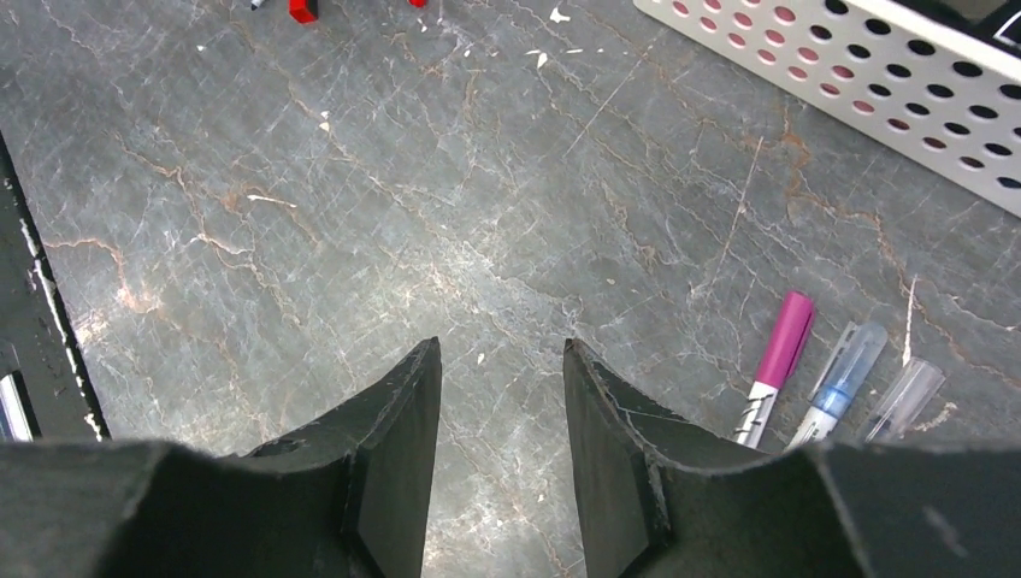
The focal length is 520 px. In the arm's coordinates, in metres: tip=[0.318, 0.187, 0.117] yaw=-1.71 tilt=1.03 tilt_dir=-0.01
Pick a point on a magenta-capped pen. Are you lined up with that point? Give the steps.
Magenta-capped pen: pixel (780, 355)
Spot straight below the gripper: (549, 354)
Offset right in the picture ≈ 0.101 m
Offset up in the picture ≈ -0.001 m
Picture right, in the arm's axes = (cos(yaw), sin(yaw)) = (cos(-1.71), sin(-1.71)) = (-0.139, -0.990)
Picture up, in the arm's axes = (-sin(yaw), cos(yaw)) = (0.990, -0.139)
Move = offset right × picture right + offset up × picture up = 0.101 × (-0.139, -0.990) + (-0.001) × (0.990, -0.139) = (-0.015, -0.100) m
Target = tip + move = (0.318, 0.187) + (-0.015, -0.100) = (0.303, 0.087) m
Length of the move = √((-0.015)² + (-0.100)²) = 0.101 m
Lined up (within 0.02 m)? 0.101 ≥ 0.02, so no
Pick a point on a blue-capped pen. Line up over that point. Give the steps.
Blue-capped pen: pixel (839, 385)
Spot straight below the gripper: (549, 354)
Offset right in the picture ≈ 0.123 m
Offset up in the picture ≈ -0.014 m
Picture right, in the arm's axes = (cos(yaw), sin(yaw)) = (cos(-1.71), sin(-1.71)) = (-0.139, -0.990)
Picture up, in the arm's axes = (-sin(yaw), cos(yaw)) = (0.990, -0.139)
Move = offset right × picture right + offset up × picture up = 0.123 × (-0.139, -0.990) + (-0.014) × (0.990, -0.139) = (-0.031, -0.120) m
Target = tip + move = (0.318, 0.187) + (-0.031, -0.120) = (0.287, 0.067) m
Length of the move = √((-0.031)² + (-0.120)²) = 0.124 m
Lined up to begin with (within 0.02 m)? 0.124 ≥ 0.02, so no
